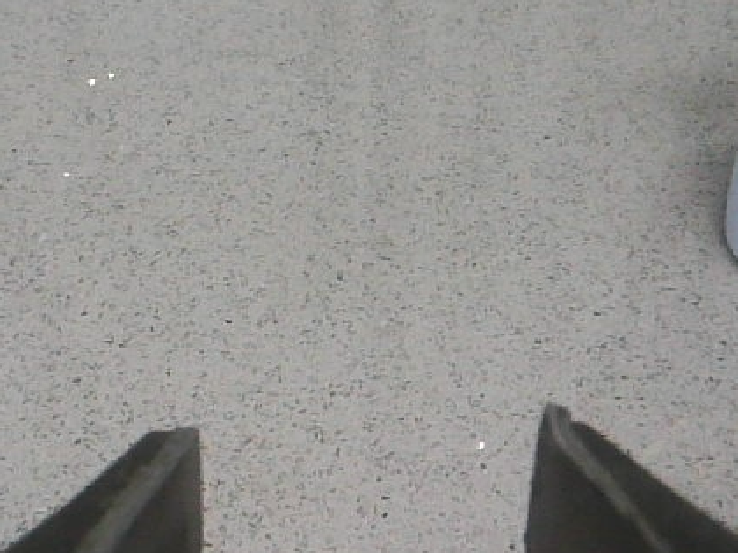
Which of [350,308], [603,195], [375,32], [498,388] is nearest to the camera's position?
[498,388]

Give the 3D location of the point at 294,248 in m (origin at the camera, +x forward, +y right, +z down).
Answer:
(0.411, -0.036, -0.013)

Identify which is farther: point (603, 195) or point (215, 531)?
point (603, 195)

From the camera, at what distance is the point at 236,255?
16.06 inches

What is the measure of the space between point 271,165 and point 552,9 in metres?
0.214

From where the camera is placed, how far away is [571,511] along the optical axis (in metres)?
0.103

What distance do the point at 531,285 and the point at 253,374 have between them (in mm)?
132

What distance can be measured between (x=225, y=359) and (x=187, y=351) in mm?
18

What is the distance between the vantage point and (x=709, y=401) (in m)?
0.355

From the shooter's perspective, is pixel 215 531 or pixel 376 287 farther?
pixel 376 287

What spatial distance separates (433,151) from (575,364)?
14.5 cm

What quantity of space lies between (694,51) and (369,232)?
0.774ft

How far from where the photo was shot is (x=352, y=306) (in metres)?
0.388

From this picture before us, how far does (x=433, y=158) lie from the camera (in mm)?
450

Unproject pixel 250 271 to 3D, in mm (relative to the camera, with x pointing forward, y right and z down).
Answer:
(402, -55, -2)

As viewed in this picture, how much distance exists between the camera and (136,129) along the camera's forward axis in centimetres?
46.6

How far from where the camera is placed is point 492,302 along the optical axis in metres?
0.389

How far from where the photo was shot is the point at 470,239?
1.356 feet

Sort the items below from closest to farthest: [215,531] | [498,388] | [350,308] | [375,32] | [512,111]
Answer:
[215,531] → [498,388] → [350,308] → [512,111] → [375,32]

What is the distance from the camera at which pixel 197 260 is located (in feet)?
1.334

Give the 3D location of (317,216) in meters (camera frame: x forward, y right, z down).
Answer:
(0.424, -0.026, -0.029)

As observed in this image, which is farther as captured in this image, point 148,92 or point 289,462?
point 148,92

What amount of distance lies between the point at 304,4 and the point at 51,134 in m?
0.178
